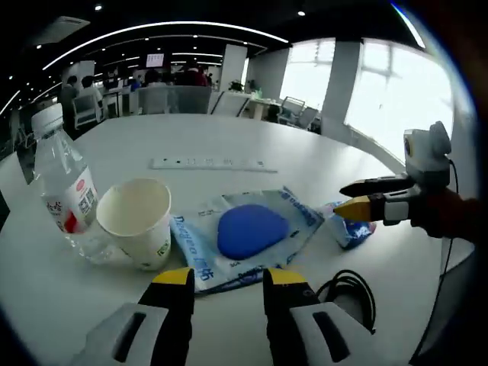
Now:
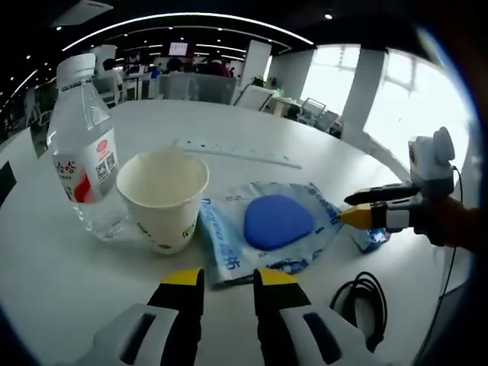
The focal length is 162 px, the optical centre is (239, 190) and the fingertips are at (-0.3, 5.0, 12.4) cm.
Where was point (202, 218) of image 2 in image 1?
[175, 236]
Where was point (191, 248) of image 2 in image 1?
[171, 262]
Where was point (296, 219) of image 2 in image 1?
[269, 225]
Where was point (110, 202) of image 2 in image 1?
[96, 230]
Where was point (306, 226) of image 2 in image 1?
[280, 231]
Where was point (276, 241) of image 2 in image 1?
[249, 249]
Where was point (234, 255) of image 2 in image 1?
[208, 266]
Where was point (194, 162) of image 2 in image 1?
[159, 187]
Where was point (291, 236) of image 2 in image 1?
[265, 243]
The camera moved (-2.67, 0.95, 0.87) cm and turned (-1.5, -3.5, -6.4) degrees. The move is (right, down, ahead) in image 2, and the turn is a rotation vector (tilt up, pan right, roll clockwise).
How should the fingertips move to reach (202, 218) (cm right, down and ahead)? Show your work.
Same point in image 1: (175, 236)
Lens distortion: too large to triangulate
Depth by eye ~ 17.3 cm
Right of the camera = (x - centre x) * depth / focal length = (202 - 239) * 17.3 / 162 = -4.0 cm
Down from the camera = (y - centre y) * depth / focal length = (218 - 190) * 17.3 / 162 = 3.0 cm
Offset = (right, down, depth) - fingertips = (-4.0, 3.0, 17.3) - (-0.3, 5.0, 12.4) = (-3.7, -2.0, 4.9) cm
Between the fingers? no
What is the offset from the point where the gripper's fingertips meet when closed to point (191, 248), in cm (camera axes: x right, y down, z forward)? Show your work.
Same point in image 1: (171, 262)
Lens distortion: too large to triangulate
Depth by eye ~ 15.7 cm
Right of the camera ~ -5.0 cm
Down from the camera ~ 6.1 cm
Offset = (right, down, depth) - fingertips = (-5.0, 6.1, 15.7) - (-0.3, 5.0, 12.4) = (-4.7, 1.1, 3.3) cm
Between the fingers? no
